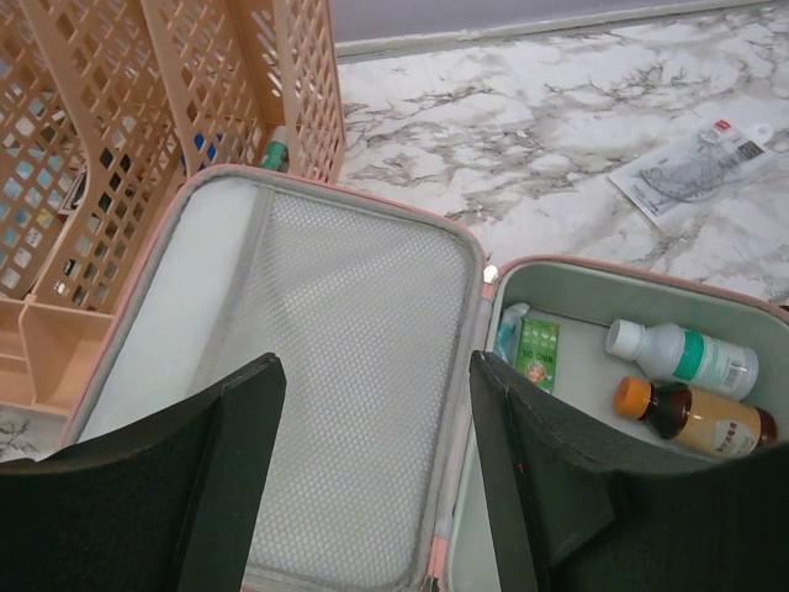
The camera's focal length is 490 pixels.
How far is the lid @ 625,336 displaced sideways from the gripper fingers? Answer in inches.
Just about 7.2 in to the right.

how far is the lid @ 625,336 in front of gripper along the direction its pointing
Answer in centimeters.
13.4 cm from the fingertips.

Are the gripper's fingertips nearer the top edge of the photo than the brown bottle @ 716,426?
Yes.

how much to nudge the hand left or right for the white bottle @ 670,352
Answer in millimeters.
Estimate: 210 mm to the right.

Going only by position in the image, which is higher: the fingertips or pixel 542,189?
Pixel 542,189 is higher in the image.

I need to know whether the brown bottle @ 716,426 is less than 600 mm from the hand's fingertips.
yes

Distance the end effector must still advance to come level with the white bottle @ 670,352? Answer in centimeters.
11.8 cm or so.

